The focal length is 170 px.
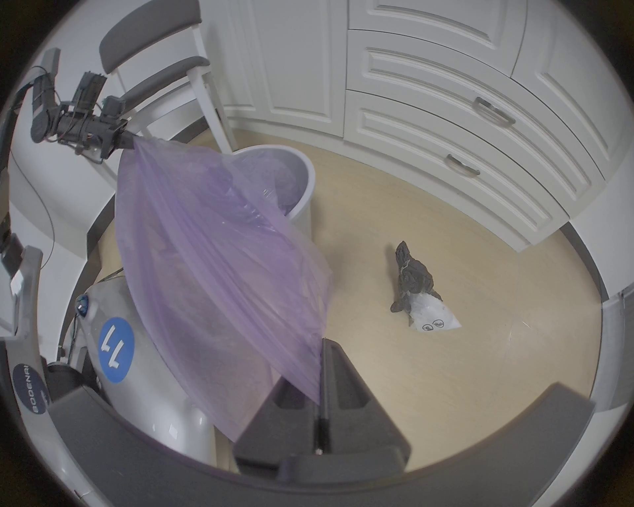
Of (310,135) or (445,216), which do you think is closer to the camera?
(445,216)

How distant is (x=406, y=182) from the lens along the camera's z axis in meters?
0.55

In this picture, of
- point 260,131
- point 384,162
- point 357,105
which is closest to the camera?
point 357,105

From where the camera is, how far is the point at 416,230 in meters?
0.47

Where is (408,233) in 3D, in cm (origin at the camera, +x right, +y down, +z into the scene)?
(26.9, -5.9, 46.5)

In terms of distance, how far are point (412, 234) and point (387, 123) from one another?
34.4cm

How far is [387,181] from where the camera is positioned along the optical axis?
0.56m

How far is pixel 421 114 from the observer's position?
33.3 centimetres

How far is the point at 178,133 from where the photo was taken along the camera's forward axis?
2.417 ft

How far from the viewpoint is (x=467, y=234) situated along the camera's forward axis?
454 millimetres

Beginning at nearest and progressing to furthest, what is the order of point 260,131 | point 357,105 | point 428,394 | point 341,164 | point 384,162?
point 428,394
point 357,105
point 384,162
point 341,164
point 260,131

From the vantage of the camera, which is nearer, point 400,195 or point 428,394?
point 428,394

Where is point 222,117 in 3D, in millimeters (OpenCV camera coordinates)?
(-398, -576, 542)

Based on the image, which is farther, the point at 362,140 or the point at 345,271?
the point at 362,140

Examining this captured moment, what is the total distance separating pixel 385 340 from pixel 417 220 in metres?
0.36

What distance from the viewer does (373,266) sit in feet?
1.41

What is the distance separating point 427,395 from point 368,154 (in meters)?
0.75

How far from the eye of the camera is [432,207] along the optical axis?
50.2 centimetres

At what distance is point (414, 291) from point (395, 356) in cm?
16.5

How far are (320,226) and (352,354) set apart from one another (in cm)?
34.2

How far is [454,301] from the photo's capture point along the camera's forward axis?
374 millimetres

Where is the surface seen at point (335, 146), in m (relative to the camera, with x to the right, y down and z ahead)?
(0.075, -0.421, 0.605)

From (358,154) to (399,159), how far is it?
160 millimetres
